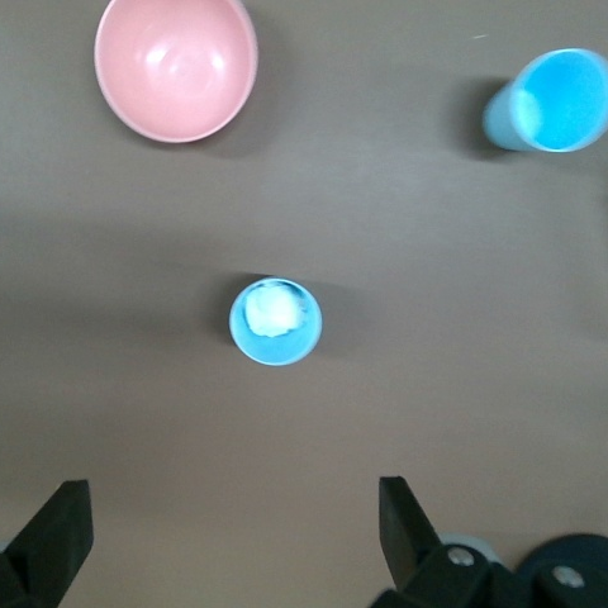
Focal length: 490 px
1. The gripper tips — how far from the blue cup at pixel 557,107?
0.443 meters
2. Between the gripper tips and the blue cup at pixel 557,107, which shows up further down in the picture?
the gripper tips
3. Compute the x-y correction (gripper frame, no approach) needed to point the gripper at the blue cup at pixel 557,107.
0.269 meters right; 0.203 meters up
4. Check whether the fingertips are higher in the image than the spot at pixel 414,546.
yes
